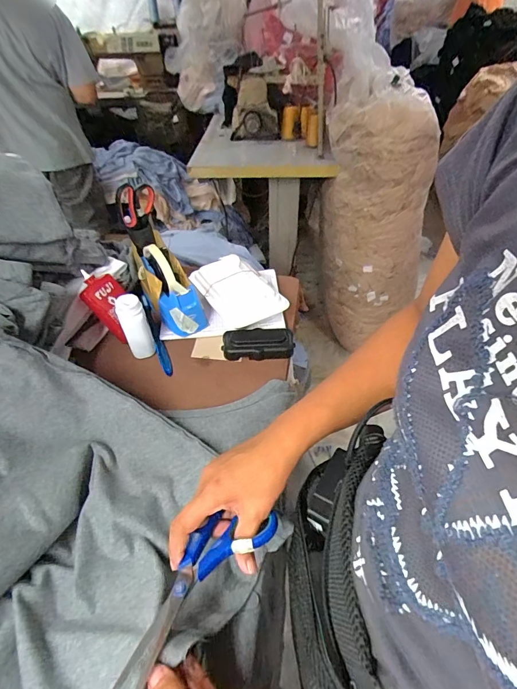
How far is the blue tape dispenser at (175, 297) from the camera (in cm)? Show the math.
Opposite edges: (153, 244), (187, 337)
True span: about 15.5 cm
Span in the image = sqrt((187 - 153)^2 + (337 - 244)^2) = 99 px
Focal length: about 380 px
Distance from the camera = focal length * true span / span in the image = 380 * 15.5 / 99 = 59.5 cm
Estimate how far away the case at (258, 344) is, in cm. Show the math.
Opposite edges: (222, 345), (295, 345)
True span: about 11.5 cm
Span in the image = 295 - 222 = 73 px
Distance from the camera = focal length * true span / span in the image = 380 * 11.5 / 73 = 59.9 cm
